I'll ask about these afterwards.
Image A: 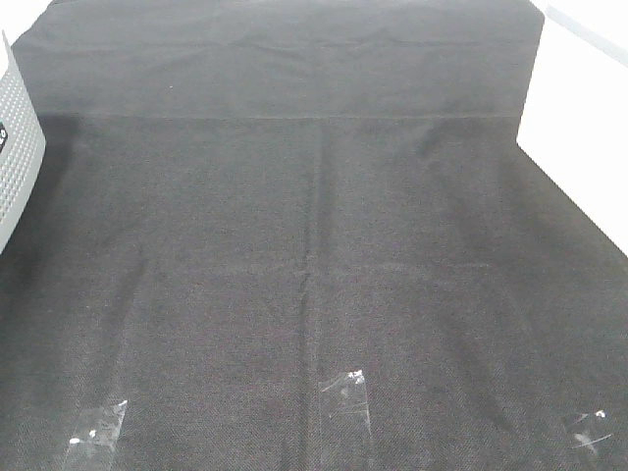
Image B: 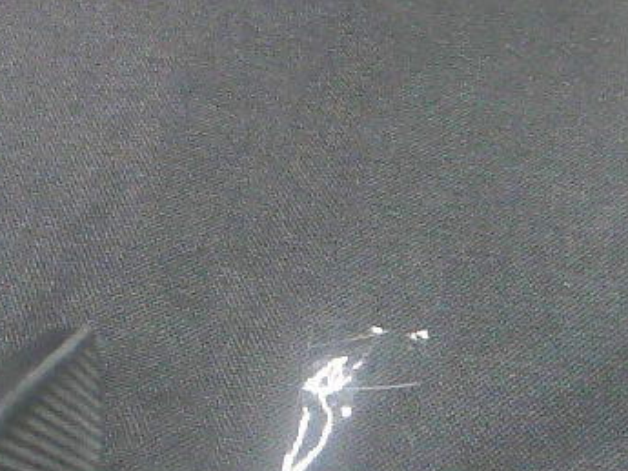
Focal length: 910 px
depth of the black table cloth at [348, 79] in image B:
42 cm
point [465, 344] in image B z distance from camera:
36 cm
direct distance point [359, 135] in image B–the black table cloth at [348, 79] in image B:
3 cm
